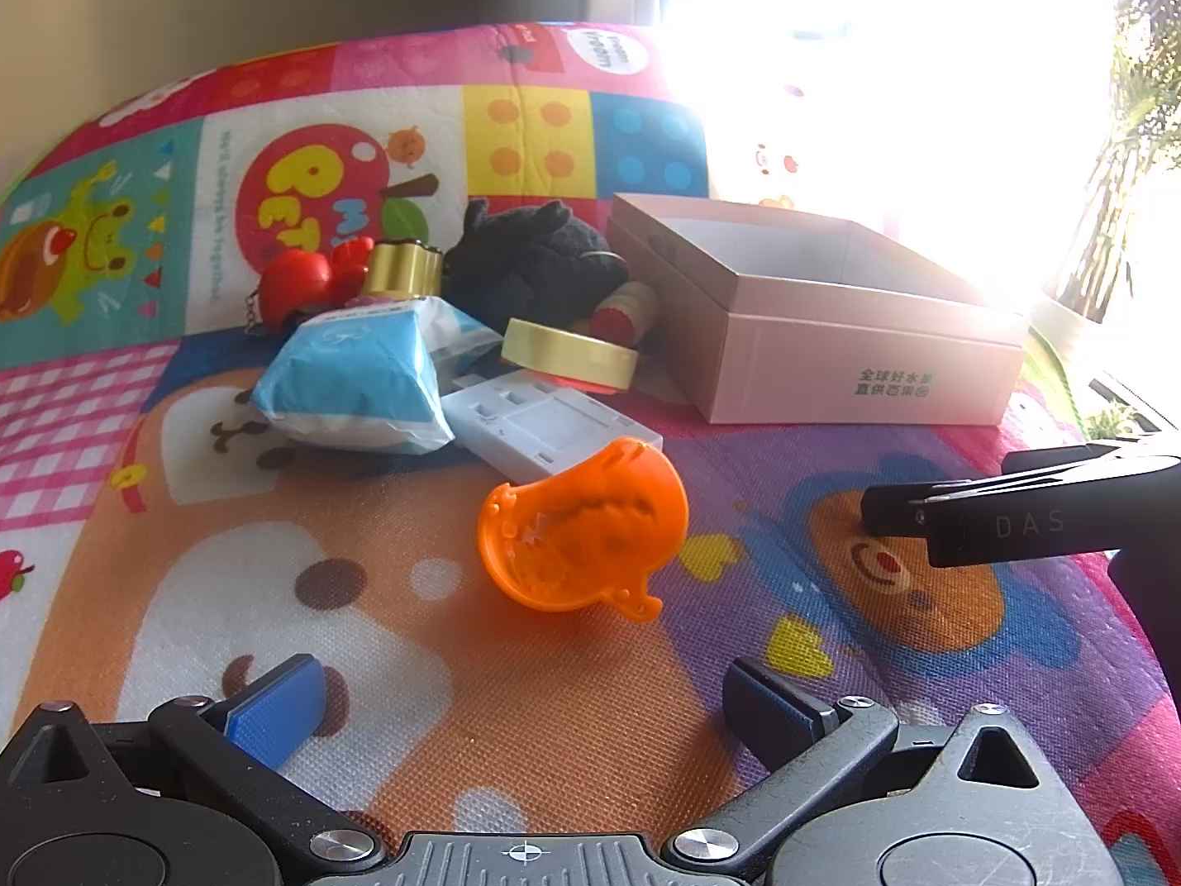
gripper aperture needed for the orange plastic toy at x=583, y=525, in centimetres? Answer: 5.6cm
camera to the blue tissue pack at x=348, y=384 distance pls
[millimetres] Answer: 203mm
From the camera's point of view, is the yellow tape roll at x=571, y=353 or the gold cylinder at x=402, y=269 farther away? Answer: The gold cylinder
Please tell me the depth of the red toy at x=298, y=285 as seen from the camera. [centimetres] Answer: 31.1cm
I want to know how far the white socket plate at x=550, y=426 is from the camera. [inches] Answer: 8.7in
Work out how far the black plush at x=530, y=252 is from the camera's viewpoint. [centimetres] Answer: 27.0cm
